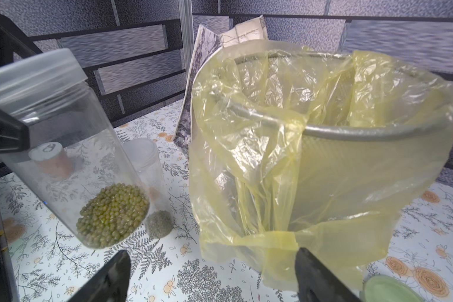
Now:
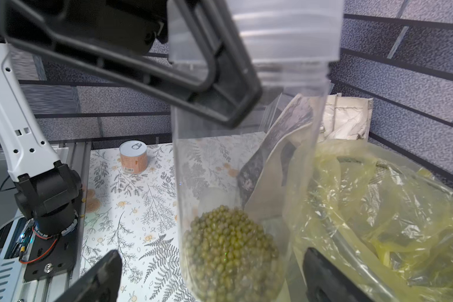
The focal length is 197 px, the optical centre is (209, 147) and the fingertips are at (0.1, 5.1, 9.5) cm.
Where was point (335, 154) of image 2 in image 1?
[233, 58]
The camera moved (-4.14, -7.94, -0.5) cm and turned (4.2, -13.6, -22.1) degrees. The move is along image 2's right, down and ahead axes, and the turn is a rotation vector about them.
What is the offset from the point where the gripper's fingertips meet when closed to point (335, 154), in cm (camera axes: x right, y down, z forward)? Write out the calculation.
Same point in image 1: (233, 58)
Lens distortion: small, but non-square pixels can throw off triangulation
Depth ≈ 28.7 cm
Right of the camera = (x − centre x) × depth / focal length = (335 − 209) × 28.7 / 197 = 18.4 cm
Down from the camera = (y − centre y) × depth / focal length = (154 − 147) × 28.7 / 197 = 1.0 cm
Offset = (right, down, depth) − fingertips = (18.4, 1.0, 28.7) − (0.1, 5.1, 9.5) = (18.3, -4.1, 19.2) cm
Would closing now pinch that exact spot? no
